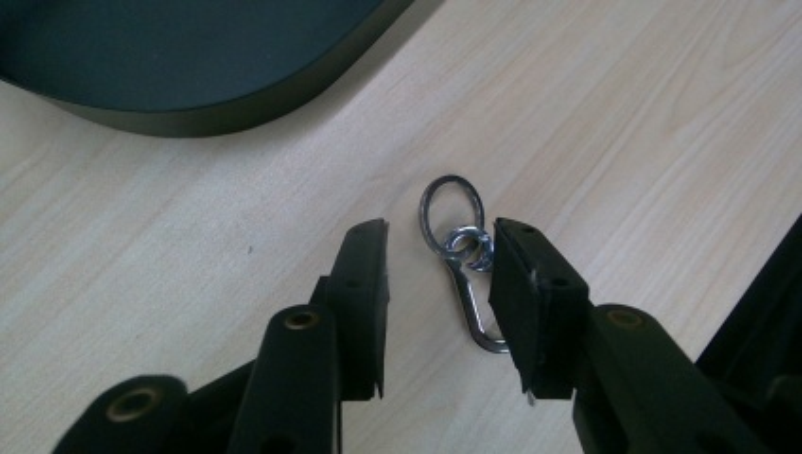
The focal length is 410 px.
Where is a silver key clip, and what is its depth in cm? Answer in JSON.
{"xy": [470, 235], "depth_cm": 15.1}
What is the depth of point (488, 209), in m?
0.158
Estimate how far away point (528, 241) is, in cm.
9.2
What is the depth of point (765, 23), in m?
0.185
